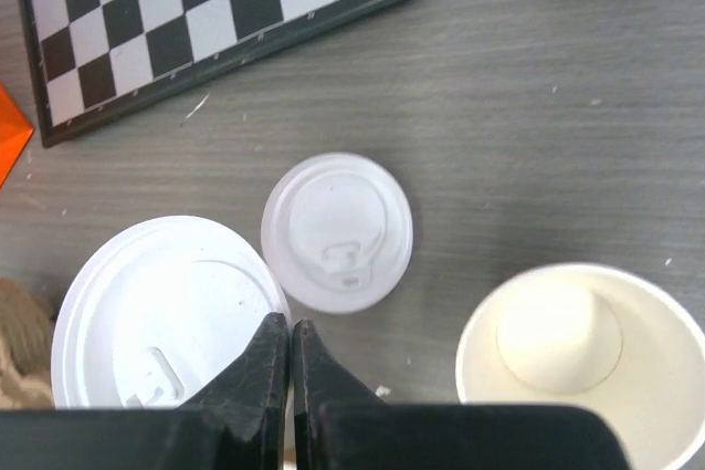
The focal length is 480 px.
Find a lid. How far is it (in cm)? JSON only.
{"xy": [336, 226], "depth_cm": 29.0}
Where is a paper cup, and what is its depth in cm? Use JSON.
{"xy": [580, 337], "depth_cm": 25.5}
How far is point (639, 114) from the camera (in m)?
0.24
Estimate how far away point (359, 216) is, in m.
0.28
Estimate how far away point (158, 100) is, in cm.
35.1
